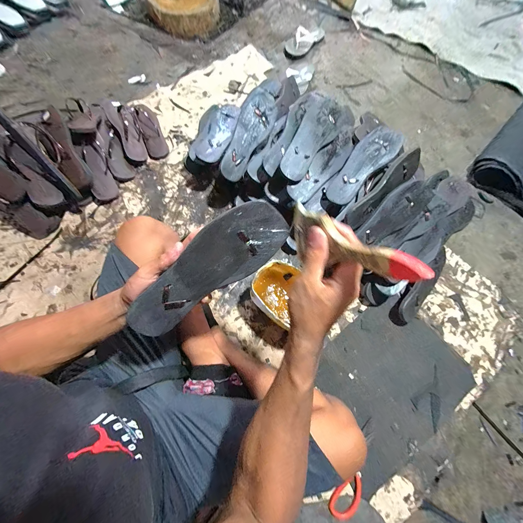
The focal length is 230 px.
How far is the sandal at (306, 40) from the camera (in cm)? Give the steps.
Edges: (286, 57), (319, 27)
Physical span ≈ 20.2 cm
Span in the image = √((319 - 286)² + (57 - 27)²) = 45 px
Depth = focal length · physical span / span in the image = 230 · 20.2 / 45 = 103.2 cm
